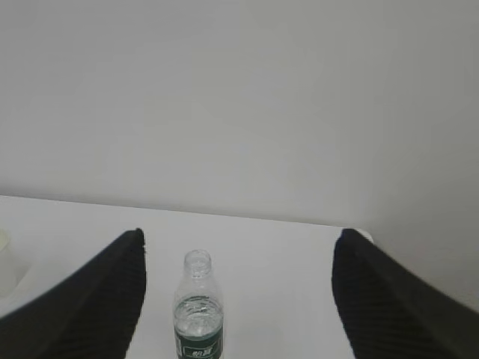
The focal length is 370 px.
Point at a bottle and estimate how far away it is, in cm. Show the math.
Location: (198, 311)
Opposite edges: (174, 304), (221, 304)
Apparent size = 221 - 174 = 47 px
Actual size ≈ 5.0 cm
Depth = focal length · actual size / apparent size = 370 · 5.0 / 47 = 39.4 cm
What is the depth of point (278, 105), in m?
0.589
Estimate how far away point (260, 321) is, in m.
0.512
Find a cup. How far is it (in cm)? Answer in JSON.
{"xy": [7, 265], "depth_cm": 50.8}
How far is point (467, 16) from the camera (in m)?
0.487
